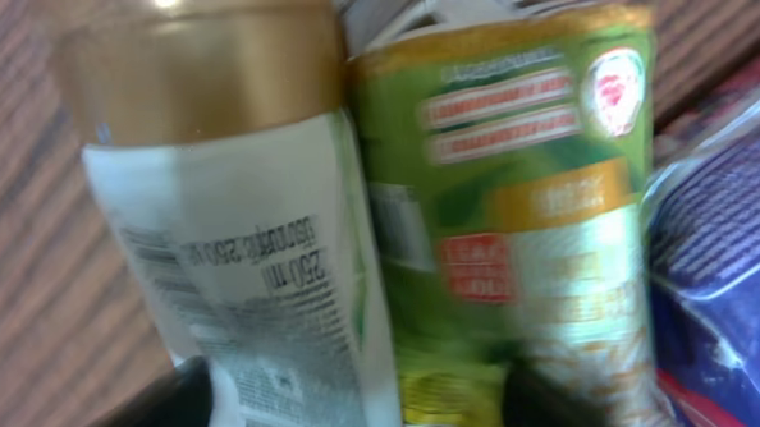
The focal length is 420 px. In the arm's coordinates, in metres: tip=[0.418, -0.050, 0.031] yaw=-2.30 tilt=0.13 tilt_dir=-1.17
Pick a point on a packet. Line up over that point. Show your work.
Packet: pixel (503, 113)
Spot straight below the gripper: (349, 305)
Offset right in the picture ≈ 0.025 m
Offset up in the picture ≈ 0.060 m
Picture right, in the arm's axes = (cos(yaw), sin(yaw)) = (cos(-2.30), sin(-2.30)) = (-0.666, -0.746)
Picture up, in the arm's axes = (-sin(yaw), cos(yaw)) = (0.746, -0.666)
Move = offset right × picture right + offset up × picture up = 0.025 × (-0.666, -0.746) + 0.060 × (0.746, -0.666) = (0.028, -0.059) m
New position = tip + move = (0.418, -0.050) + (0.028, -0.059) = (0.446, -0.109) m
Distance to move = √(0.028² + (-0.059)²) = 0.065 m
Already lined up (within 0.02 m)? 0.065 ≥ 0.02, so no
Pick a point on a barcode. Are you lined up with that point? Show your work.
Barcode: pixel (403, 203)
Spot straight below the gripper: (349, 305)
Offset right in the picture ≈ 0.009 m
Offset up in the picture ≈ 0.042 m
Picture right, in the arm's axes = (cos(yaw), sin(yaw)) = (cos(-2.30), sin(-2.30)) = (-0.666, -0.746)
Picture up, in the arm's axes = (-sin(yaw), cos(yaw)) = (0.746, -0.666)
Move = offset right × picture right + offset up × picture up = 0.009 × (-0.666, -0.746) + 0.042 × (0.746, -0.666) = (0.025, -0.035) m
New position = tip + move = (0.418, -0.050) + (0.025, -0.035) = (0.443, -0.085) m
Distance to move = √(0.025² + (-0.035)²) = 0.043 m
Lined up (within 0.02 m)? 0.043 ≥ 0.02, so no
